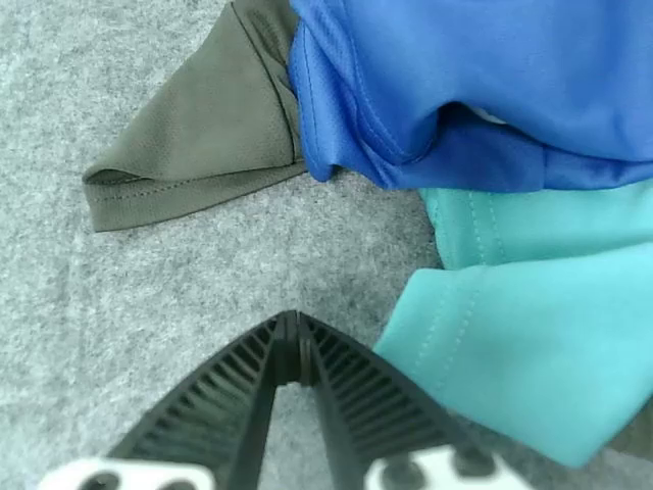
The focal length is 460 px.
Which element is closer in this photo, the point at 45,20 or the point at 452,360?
the point at 452,360

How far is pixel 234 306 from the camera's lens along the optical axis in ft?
0.513

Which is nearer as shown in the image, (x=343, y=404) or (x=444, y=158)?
(x=343, y=404)

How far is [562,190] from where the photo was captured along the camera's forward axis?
13.6 centimetres

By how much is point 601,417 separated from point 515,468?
44 mm

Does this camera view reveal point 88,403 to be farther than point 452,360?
Yes

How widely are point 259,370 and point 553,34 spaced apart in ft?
0.377

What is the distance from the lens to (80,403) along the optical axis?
0.488 feet

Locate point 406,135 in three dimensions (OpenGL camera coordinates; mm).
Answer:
(23, 30, -127)

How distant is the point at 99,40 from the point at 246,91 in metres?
0.069

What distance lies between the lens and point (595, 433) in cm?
10.3

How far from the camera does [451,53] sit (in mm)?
117

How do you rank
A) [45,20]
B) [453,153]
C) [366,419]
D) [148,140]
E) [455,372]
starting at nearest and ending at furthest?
[366,419] < [455,372] < [453,153] < [148,140] < [45,20]

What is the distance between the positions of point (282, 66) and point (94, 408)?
0.136m

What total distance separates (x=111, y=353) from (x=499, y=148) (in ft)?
0.453

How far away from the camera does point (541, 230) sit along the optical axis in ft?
0.453

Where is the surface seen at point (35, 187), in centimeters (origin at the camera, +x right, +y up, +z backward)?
(-10.8, 2.2, -17.3)

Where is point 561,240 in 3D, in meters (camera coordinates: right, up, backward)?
(0.070, 0.002, -0.136)

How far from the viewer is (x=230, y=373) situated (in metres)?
0.102

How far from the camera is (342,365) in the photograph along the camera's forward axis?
107mm

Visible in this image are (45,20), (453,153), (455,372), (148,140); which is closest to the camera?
(455,372)

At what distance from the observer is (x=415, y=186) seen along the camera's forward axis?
0.147 meters

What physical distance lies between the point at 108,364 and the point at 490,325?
0.393 ft
